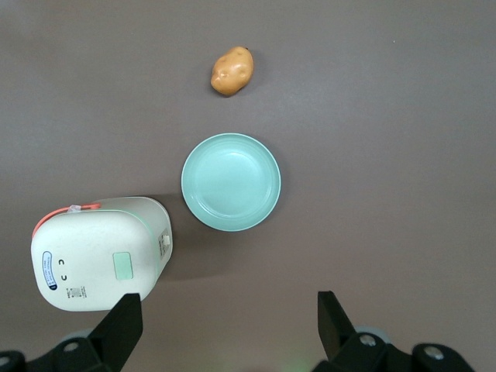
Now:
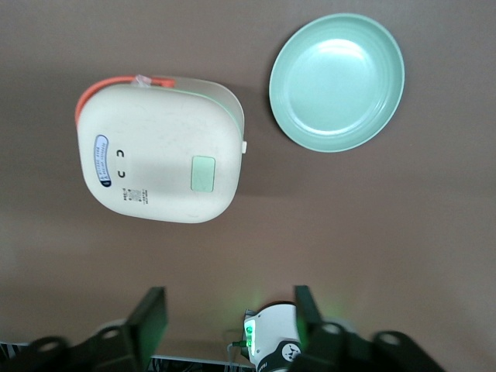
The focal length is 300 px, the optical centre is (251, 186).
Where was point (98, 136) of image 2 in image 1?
[44, 253]
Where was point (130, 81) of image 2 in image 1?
[66, 210]
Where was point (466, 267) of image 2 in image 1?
[402, 308]
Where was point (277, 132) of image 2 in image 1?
[199, 223]
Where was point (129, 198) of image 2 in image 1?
[71, 296]
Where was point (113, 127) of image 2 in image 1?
[54, 244]
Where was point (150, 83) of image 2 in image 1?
[80, 208]
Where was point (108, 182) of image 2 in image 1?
[55, 286]
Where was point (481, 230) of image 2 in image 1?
[397, 270]
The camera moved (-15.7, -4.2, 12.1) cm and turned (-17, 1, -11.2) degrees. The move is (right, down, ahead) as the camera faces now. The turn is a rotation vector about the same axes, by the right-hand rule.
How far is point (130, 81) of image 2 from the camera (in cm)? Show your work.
Match in image 1: (66, 210)
Lens distortion: small
Corrected for the turn = (66, 210) rotated by (17, -1, 11.2) degrees = (59, 81)
Parallax in x = 59 - 130 = -71 px
Pixels from centre = 59 - 251 = -192 px
Depth = (focal length · move right - pixels from centre · move ahead) / parallax = (300 · (-15.7) - (-192) · 12.1) / (-71) = (-4710 - (-2323.2)) / (-71) = -2386.8 / (-71) = 33.6 cm
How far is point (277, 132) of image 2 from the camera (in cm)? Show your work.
Match in image 1: (199, 223)
Lens distortion: small
Corrected for the turn = (199, 223) rotated by (17, -1, 11.2) degrees = (195, 122)
Parallax in x = 195 - 277 = -82 px
Pixels from centre = 195 - 251 = -56 px
Depth = (focal length · move right - pixels from centre · move ahead) / parallax = (300 · (-15.7) - (-56) · 12.1) / (-82) = (-4710 - (-677.6)) / (-82) = -4032.4 / (-82) = 49.2 cm
